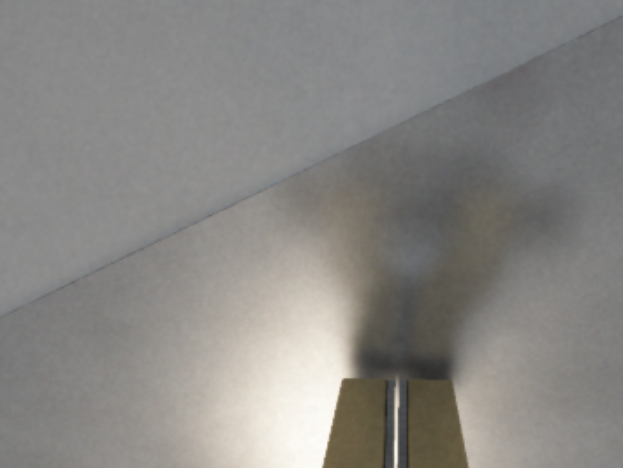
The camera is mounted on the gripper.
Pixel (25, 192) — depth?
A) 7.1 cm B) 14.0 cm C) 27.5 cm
B
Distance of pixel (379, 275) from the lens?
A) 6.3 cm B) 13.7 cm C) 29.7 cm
B
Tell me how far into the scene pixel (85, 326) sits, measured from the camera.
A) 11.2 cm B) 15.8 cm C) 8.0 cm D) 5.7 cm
B
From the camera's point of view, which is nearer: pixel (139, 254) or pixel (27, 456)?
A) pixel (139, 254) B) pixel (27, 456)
A
